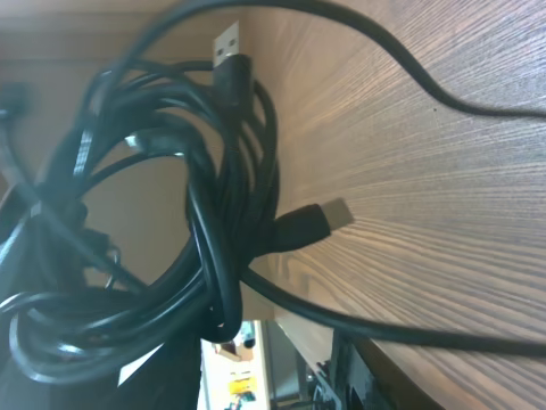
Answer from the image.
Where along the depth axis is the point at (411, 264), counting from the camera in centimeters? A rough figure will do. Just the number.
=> 32
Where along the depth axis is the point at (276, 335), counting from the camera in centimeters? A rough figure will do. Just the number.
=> 211
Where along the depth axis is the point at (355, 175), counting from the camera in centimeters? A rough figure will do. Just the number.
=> 41
